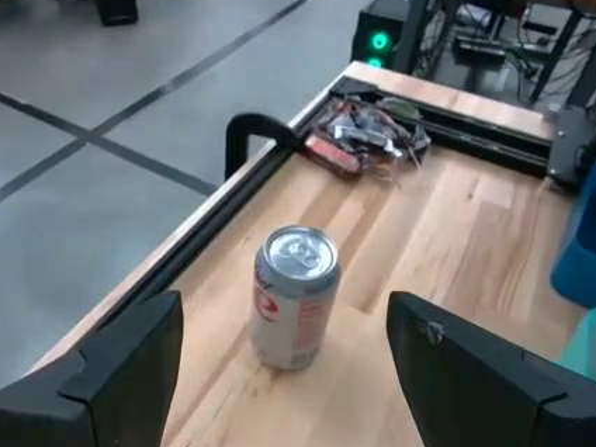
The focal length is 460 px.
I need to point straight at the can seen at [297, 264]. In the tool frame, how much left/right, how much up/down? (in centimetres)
2.3 cm right, 7.5 cm down

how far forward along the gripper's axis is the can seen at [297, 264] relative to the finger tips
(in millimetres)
About 203 mm

